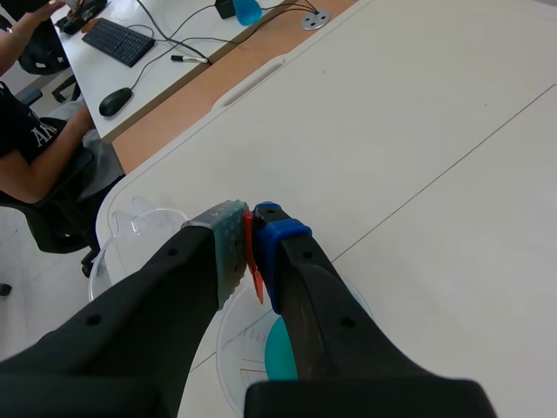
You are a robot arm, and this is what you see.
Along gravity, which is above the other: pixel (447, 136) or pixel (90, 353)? Pixel (90, 353)
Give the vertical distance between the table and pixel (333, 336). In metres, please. Approx. 0.218 m
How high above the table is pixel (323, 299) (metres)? Approx. 0.211 m
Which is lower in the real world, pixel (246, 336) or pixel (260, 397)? Pixel (246, 336)
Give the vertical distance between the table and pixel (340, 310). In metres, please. Approx. 0.213 m
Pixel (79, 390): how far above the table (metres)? Approx. 0.243 m
